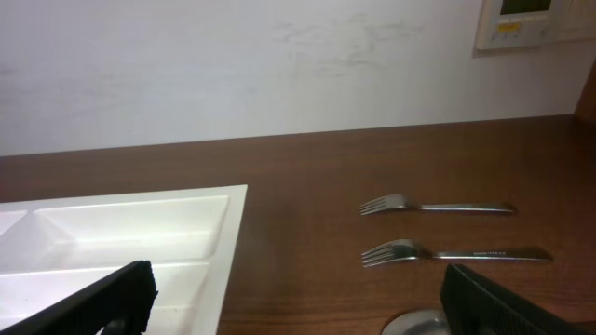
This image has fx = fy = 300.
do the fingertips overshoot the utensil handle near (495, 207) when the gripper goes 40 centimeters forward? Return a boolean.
True

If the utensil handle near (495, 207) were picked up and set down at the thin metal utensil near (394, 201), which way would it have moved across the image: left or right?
Left

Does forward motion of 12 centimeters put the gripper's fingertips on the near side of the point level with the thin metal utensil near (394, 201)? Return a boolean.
True

